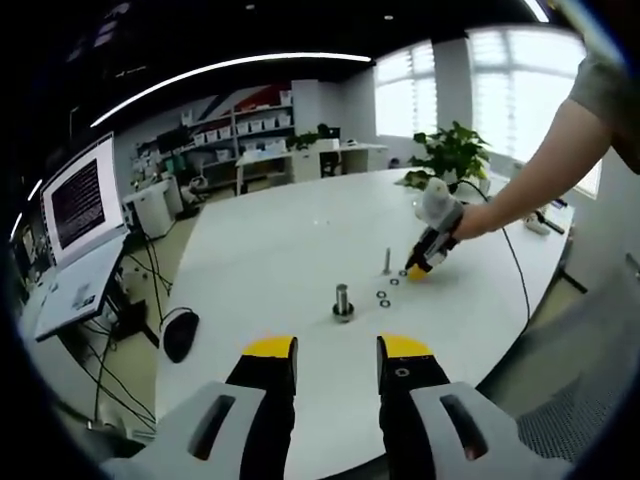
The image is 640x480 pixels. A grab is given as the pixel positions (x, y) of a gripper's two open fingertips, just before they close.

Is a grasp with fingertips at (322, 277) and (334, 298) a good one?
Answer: No

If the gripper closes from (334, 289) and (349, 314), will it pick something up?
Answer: Yes

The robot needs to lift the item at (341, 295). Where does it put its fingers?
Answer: [[330, 293], [355, 308]]

